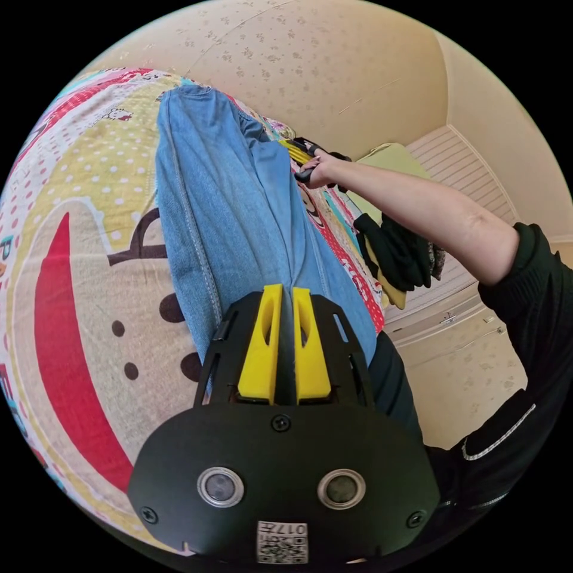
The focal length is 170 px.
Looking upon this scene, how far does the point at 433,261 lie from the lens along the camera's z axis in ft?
2.239

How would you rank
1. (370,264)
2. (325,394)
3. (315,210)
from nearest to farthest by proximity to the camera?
(325,394)
(315,210)
(370,264)

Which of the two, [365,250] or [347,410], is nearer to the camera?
[347,410]

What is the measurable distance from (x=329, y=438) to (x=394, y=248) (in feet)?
2.881

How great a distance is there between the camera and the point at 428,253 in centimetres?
63.8

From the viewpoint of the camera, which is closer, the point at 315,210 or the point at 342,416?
the point at 342,416

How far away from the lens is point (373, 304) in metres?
0.473

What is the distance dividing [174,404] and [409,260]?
0.875 metres

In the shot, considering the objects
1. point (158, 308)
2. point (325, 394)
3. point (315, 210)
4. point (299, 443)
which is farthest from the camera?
point (315, 210)

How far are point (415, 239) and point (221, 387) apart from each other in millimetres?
844

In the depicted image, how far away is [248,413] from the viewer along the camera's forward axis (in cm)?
4.8

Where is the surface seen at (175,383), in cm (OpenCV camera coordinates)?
(-6.7, 5.4, 7.7)

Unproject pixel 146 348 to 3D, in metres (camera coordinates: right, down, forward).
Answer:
(-0.083, 0.033, 0.073)

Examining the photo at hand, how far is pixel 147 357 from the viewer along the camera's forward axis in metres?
0.071

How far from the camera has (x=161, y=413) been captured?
62mm

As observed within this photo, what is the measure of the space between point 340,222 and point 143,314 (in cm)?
88.5

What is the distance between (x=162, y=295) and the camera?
94 millimetres

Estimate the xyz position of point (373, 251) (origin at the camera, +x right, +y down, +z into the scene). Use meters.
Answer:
(0.448, -0.215, 0.821)

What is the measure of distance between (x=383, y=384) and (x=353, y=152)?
2921mm

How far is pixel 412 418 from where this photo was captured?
348 mm

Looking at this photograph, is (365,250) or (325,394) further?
(365,250)

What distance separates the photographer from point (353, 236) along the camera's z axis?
0.878 meters

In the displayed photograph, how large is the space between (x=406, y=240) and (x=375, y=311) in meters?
0.454
